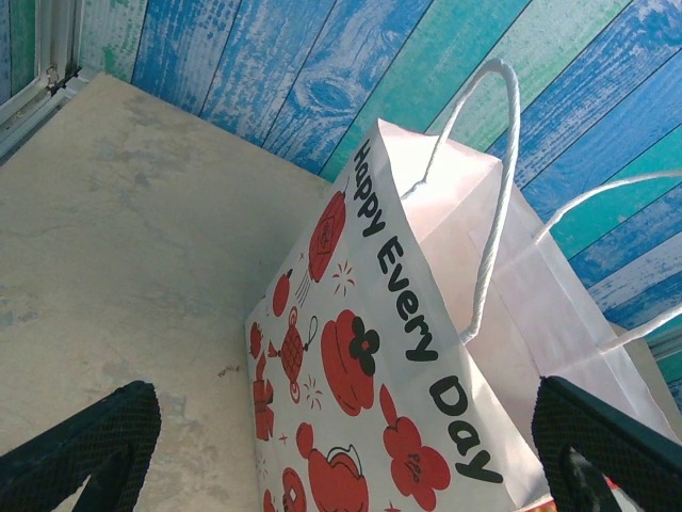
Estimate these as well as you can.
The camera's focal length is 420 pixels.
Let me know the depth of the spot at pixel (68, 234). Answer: It's about 38.2 cm away.
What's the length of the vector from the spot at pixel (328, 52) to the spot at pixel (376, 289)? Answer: They're about 41.0 cm apart.
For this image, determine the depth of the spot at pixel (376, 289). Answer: 21.3 cm from the camera.
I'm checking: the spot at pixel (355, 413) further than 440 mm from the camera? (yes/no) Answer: No.
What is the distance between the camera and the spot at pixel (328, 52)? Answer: Roughly 51.8 cm.
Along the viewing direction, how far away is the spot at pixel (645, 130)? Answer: Looks like 57.0 cm.
